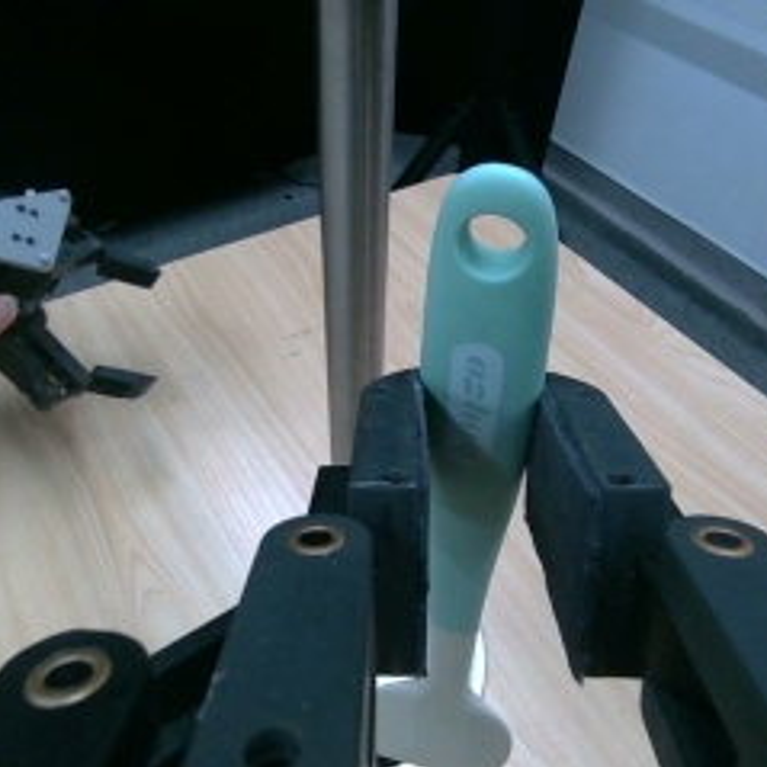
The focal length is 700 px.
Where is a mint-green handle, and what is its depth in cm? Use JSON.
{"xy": [489, 284], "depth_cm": 8.9}
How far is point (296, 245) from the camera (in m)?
0.669
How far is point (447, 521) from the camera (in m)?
0.123
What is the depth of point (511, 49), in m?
1.348
